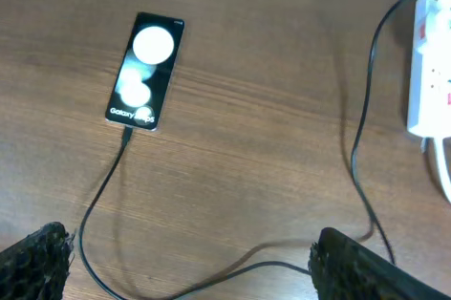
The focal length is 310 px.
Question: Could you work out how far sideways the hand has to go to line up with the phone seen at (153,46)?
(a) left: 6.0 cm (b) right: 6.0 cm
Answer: (a) left: 6.0 cm

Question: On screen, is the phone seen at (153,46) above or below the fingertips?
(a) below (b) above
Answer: (b) above

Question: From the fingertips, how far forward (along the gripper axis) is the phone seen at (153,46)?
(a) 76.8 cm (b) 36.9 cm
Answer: (b) 36.9 cm

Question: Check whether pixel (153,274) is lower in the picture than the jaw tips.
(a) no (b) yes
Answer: (b) yes

